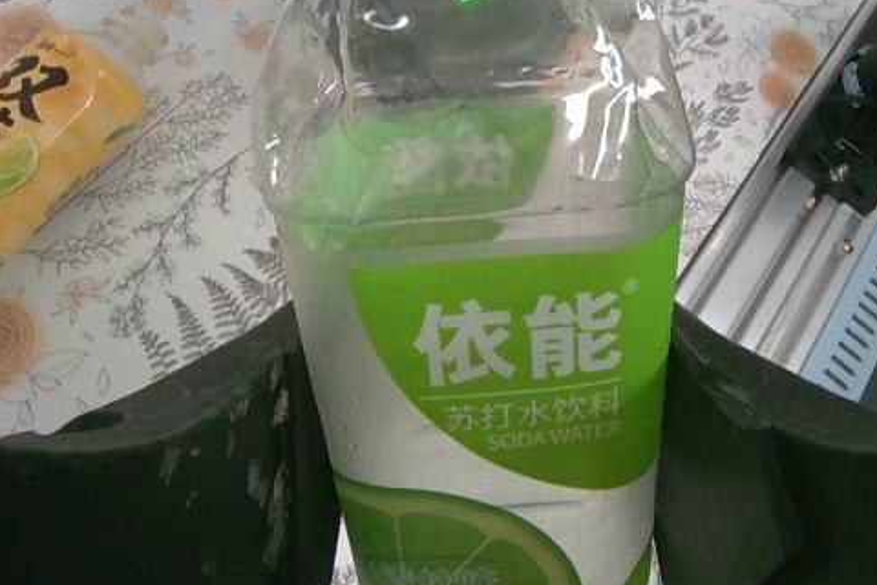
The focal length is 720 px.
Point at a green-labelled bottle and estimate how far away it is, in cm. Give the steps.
Pixel: (474, 214)
Edges: (264, 195), (682, 195)
Apparent span = 682 - 264 = 418 px
Real span ~ 5.3 cm
Depth = focal length * real span / apparent span = 720 * 5.3 / 418 = 9.1 cm
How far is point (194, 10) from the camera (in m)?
0.432
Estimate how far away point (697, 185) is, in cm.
46.6
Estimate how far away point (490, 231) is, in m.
0.084
